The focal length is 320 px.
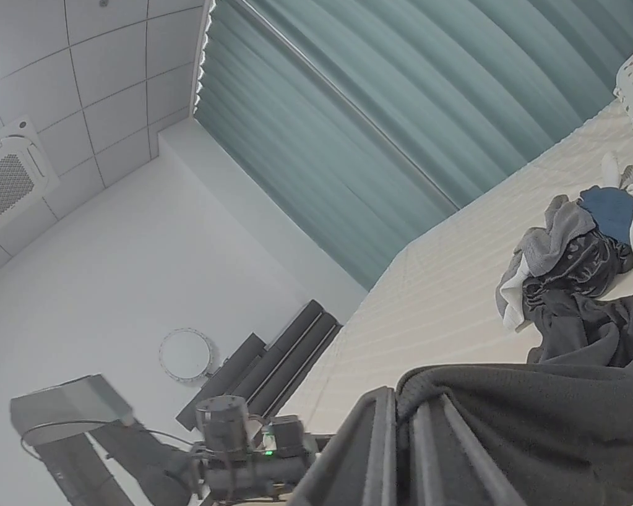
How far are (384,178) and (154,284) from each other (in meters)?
2.454

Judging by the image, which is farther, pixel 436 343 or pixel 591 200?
pixel 436 343

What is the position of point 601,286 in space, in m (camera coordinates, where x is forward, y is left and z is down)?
(0.391, -0.454, 0.066)

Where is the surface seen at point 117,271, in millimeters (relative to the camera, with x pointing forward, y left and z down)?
(3086, 2001, 211)

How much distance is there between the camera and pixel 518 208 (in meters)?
0.951

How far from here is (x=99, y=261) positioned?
10.013 ft

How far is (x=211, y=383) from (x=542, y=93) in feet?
10.309

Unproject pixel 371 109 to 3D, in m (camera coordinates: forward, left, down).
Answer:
(1.972, -0.337, -0.942)

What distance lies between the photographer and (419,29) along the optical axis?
1.421 m

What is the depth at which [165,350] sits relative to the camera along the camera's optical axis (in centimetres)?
298.1

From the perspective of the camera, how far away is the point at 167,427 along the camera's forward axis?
274.3 centimetres

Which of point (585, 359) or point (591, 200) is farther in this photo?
point (591, 200)

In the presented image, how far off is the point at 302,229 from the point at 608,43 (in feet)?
9.906

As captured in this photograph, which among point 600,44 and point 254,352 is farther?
point 254,352

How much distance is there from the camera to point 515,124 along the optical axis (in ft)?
4.623

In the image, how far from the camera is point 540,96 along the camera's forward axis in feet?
4.035

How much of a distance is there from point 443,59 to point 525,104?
1.658 ft

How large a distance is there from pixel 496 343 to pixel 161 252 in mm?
3357

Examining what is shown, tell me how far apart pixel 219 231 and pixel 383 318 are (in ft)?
8.684

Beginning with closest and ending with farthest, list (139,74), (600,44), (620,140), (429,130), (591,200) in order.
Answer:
1. (591,200)
2. (620,140)
3. (600,44)
4. (429,130)
5. (139,74)

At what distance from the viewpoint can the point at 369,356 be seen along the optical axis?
3.687 ft

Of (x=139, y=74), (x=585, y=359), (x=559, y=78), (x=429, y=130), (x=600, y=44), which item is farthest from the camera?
(x=139, y=74)

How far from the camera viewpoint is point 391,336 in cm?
108.8
